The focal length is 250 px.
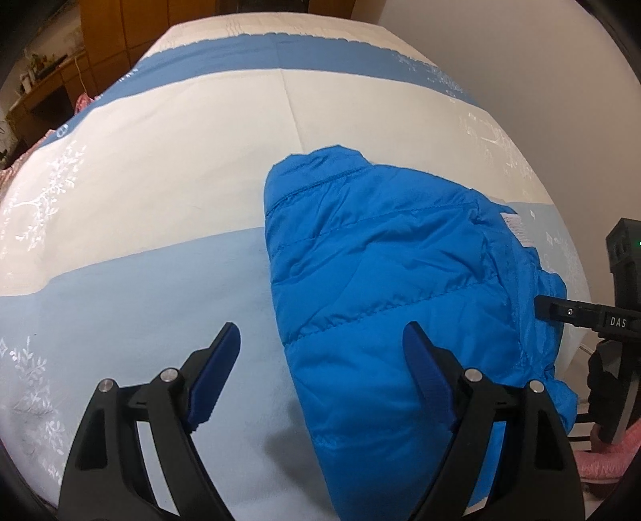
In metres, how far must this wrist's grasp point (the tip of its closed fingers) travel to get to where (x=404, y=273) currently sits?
0.060

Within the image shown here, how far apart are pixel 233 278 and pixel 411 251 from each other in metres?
0.144

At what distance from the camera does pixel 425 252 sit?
0.495 ft

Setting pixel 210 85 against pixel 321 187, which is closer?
pixel 321 187

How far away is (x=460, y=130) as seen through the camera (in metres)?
0.402

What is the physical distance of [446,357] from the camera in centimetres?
8.1

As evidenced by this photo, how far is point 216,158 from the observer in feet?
0.802

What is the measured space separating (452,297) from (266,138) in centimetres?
26.6

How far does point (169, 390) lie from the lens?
0.060m

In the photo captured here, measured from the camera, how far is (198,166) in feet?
0.774

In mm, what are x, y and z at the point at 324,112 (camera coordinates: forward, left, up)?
(316, -7, 223)

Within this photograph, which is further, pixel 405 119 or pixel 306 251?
pixel 405 119

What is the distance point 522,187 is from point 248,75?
1.978ft

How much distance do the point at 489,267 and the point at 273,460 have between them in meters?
0.224

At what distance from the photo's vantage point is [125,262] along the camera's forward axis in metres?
0.187

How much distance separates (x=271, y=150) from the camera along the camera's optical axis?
26.3 centimetres

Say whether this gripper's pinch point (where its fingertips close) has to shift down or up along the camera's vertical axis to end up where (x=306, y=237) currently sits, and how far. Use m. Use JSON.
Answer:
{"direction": "up", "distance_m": 0.053}

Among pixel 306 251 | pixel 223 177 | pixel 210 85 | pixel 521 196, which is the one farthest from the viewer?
pixel 521 196

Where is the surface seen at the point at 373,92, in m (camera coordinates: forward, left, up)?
(0.376, -0.101, 0.323)

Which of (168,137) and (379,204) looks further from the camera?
(168,137)

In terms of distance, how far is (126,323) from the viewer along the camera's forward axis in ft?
0.552

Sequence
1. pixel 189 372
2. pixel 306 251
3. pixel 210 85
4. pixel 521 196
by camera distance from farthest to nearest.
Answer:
pixel 521 196 → pixel 210 85 → pixel 306 251 → pixel 189 372

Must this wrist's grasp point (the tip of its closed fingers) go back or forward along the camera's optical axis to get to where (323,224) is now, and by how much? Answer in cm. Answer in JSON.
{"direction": "forward", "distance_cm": 3.6}

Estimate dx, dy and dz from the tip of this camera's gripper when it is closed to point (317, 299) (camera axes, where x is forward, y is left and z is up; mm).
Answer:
(15, 2, 13)

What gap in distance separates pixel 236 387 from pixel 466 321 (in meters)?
0.175

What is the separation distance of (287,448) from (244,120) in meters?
0.368

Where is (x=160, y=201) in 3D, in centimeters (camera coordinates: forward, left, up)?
(21.3, 16.8, 6.5)
